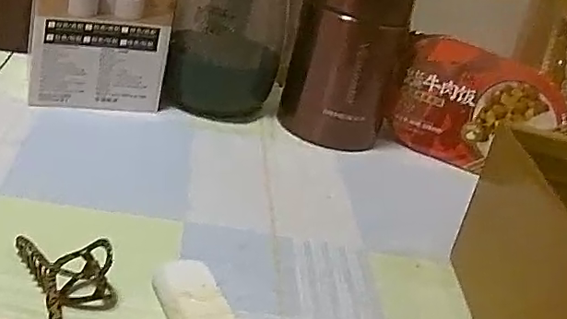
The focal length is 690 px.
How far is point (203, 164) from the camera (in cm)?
61.3
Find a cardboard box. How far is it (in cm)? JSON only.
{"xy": [100, 36], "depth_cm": 62.4}
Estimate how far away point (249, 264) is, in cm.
49.9
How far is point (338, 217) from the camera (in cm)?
57.6
